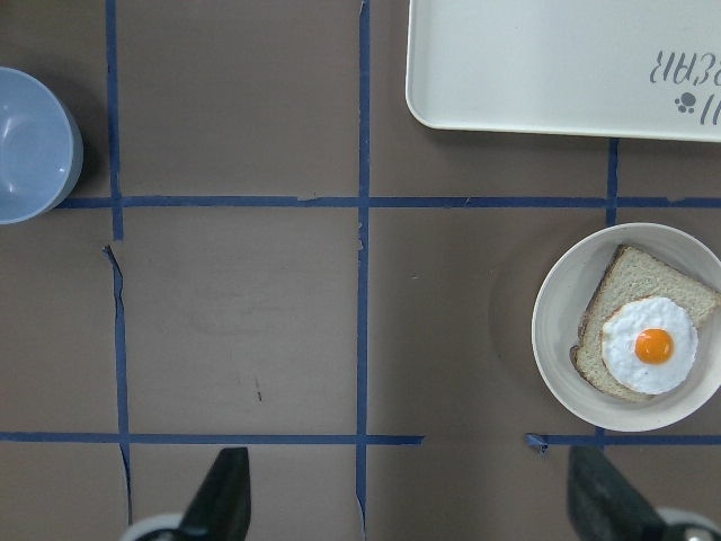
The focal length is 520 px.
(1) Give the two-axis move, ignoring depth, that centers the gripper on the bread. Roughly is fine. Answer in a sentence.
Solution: Getting the TCP in line with the bread takes 24cm right and 2cm up.
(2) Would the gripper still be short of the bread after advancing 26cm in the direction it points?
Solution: yes
